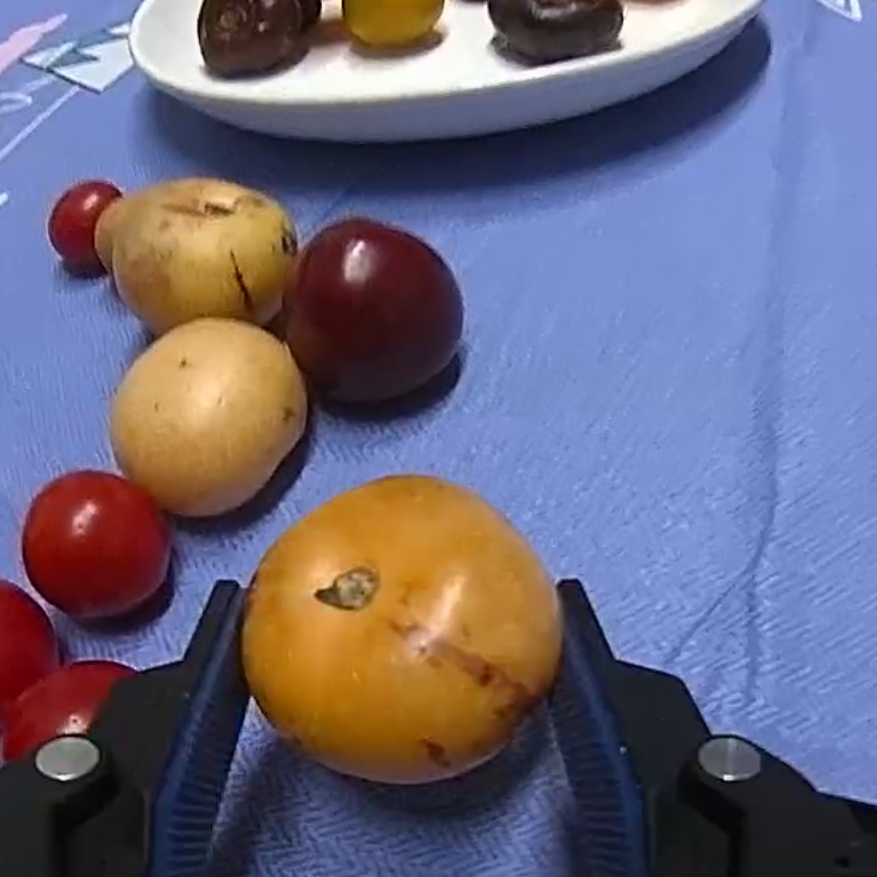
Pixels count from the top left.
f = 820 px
When the white plate at (462, 86) is moved over to the orange-yellow fruit at (403, 621), does it end up farther from the camera or closer to it?
Answer: closer
For moving the orange-yellow fruit at (403, 621) to the white plate at (462, 86), state the direction in the image: up or down.
Answer: up
Fingers open to 5.9cm. Is the orange-yellow fruit at (403, 621) too wide for them? Write 1 for yes and 0 for no.
Answer: 0
